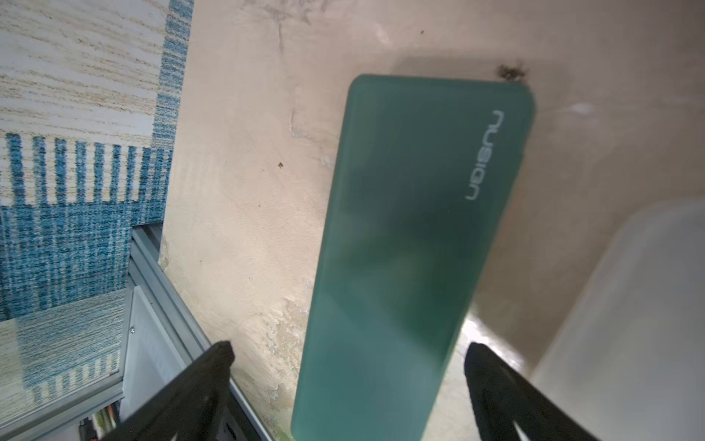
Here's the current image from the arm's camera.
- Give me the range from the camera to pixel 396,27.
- Its depth is about 4.7 inches.
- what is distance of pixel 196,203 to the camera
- 9.4 inches.
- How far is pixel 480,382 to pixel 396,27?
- Approximately 5.7 inches.
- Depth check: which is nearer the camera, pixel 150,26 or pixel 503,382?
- Pixel 503,382, it seems.
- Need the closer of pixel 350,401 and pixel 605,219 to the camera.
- Pixel 605,219 is in front.
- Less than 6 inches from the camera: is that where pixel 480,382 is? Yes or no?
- Yes.
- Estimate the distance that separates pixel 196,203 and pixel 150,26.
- About 6.6 inches.
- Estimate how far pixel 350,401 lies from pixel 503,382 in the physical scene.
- Straight line: 3.0 inches.
